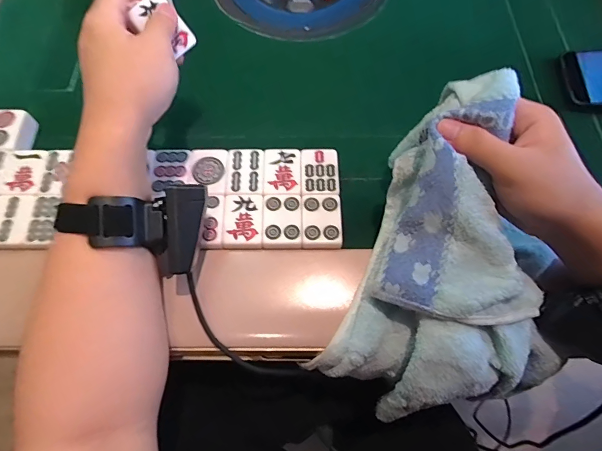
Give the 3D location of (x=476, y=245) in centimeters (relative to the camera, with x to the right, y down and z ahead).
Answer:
(12.4, 1.4, 28.1)

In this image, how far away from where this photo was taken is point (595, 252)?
275mm

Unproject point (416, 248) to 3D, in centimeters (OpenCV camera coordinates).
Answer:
(8.7, 1.7, 29.6)

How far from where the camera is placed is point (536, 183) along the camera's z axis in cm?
26.3

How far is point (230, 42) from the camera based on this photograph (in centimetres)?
47.9

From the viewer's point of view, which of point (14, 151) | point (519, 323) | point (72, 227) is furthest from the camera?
point (14, 151)

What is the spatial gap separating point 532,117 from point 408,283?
0.147 m

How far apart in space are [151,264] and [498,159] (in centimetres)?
26.3

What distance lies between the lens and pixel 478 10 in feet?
1.720

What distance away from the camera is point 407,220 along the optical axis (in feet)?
0.978

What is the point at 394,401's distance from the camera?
1.124ft

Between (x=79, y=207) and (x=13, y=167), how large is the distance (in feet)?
0.557

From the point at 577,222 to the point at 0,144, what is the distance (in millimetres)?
508

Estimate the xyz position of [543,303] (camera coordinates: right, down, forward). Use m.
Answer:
(0.189, 0.061, 0.310)

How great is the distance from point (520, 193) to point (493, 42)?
12.66 inches

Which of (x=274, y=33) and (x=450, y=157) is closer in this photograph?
(x=450, y=157)

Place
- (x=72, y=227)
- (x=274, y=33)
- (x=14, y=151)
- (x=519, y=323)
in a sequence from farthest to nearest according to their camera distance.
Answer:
(x=274, y=33), (x=14, y=151), (x=519, y=323), (x=72, y=227)

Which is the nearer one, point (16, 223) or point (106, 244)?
point (106, 244)

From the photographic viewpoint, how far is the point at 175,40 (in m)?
0.333

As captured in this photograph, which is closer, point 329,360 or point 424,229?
point 424,229

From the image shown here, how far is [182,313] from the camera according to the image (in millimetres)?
335

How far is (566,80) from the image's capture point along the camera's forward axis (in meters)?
0.442

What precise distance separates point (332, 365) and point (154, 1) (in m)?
0.345
